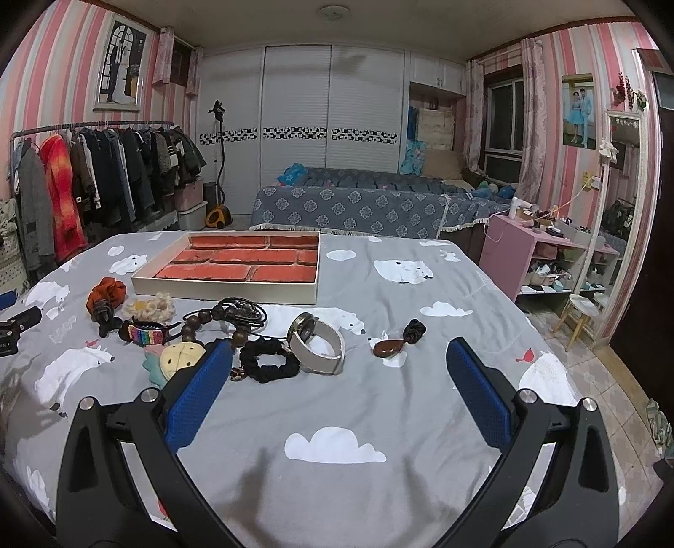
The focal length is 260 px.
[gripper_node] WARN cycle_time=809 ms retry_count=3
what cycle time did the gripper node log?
809 ms
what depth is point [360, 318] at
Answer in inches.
13.6
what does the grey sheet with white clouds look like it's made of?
It looks like it's made of fabric.
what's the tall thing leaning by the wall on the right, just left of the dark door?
a mirror
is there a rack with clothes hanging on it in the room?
Yes, there's a rack of clothes along the wall.
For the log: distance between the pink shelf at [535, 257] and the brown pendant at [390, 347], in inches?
66.2
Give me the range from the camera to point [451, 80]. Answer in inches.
108.8
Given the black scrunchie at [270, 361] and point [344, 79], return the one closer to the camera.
black scrunchie at [270, 361]
